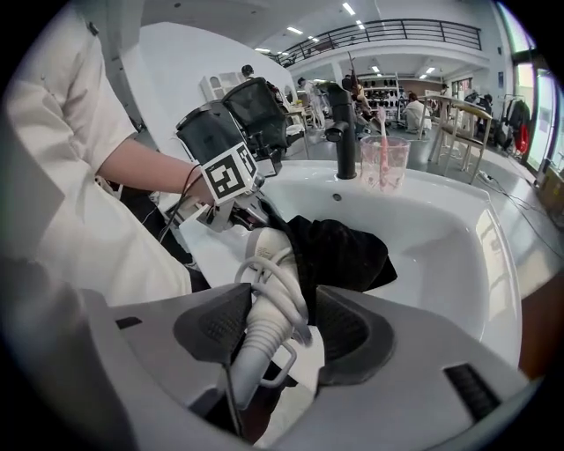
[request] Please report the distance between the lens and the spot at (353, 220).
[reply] 281 mm
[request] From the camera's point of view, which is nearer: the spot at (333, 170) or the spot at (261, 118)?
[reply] the spot at (333, 170)
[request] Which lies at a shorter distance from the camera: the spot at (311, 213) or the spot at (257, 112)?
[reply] the spot at (311, 213)
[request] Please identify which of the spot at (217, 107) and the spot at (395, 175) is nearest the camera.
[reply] the spot at (395, 175)
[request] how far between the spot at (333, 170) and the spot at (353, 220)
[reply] 140 mm
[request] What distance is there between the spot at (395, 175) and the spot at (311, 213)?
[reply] 220 mm
